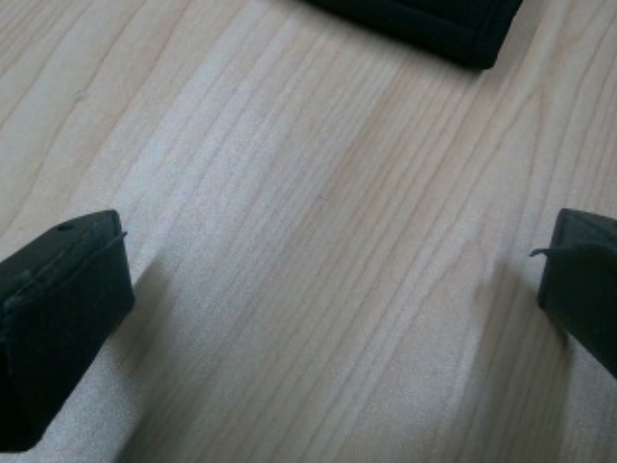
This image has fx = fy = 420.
depth at the spot at <191, 294>	9.6 cm
camera depth of the spot at <4, 245>	10.1 cm
nearer the camera, the spot at <184, 147> or the spot at <529, 435>	the spot at <529, 435>
sensor-to-spot at <70, 174> distance	10.8 cm
